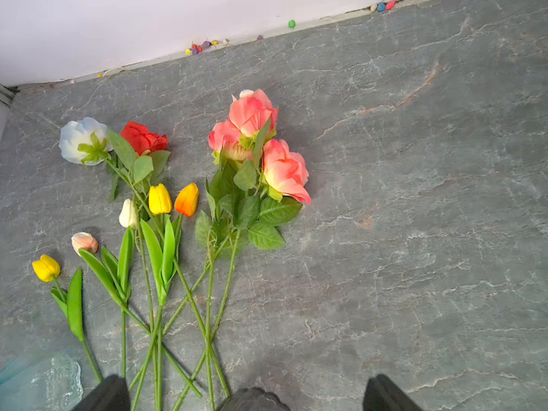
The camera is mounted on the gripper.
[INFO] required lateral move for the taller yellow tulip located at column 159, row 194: Left.
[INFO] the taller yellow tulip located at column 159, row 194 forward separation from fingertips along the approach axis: 35 cm.
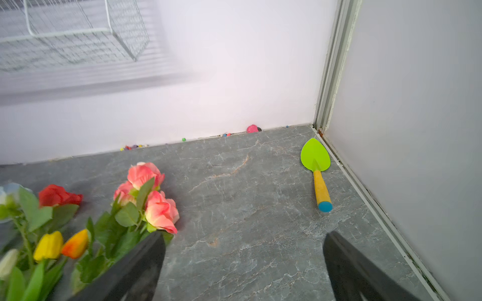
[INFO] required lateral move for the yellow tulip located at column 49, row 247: Left.
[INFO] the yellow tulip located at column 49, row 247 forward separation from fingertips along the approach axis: 12 cm.
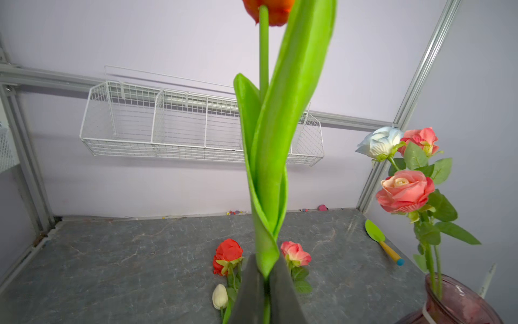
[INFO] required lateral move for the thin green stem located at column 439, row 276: Right.
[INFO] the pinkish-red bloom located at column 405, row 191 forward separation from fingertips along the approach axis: 16 cm.
